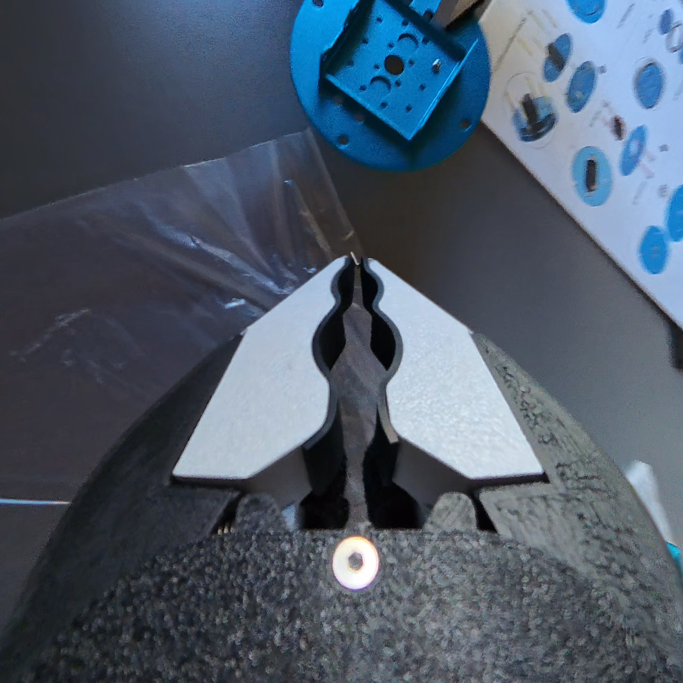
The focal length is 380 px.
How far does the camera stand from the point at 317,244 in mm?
175

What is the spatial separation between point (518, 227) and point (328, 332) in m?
0.17

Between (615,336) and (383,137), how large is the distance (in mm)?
223

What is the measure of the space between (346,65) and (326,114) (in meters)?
0.02

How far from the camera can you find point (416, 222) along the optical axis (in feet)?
0.63

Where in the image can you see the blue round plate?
(392,61)

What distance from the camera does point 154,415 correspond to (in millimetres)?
79

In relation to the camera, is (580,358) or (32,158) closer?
(32,158)

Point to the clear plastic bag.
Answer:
(107,266)

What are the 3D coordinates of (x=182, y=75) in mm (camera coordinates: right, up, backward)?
(-64, 110, -148)

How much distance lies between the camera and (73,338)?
147 millimetres

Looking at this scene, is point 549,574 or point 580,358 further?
point 580,358

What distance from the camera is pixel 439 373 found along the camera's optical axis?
8.4 centimetres

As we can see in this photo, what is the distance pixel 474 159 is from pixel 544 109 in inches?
2.67

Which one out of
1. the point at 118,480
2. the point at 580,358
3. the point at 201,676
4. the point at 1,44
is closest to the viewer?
the point at 201,676

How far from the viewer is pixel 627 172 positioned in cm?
24.3

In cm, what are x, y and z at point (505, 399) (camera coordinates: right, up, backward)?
(3.4, -1.1, -7.8)

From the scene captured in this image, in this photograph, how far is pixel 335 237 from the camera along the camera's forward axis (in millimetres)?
178

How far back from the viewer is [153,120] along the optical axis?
0.15 metres
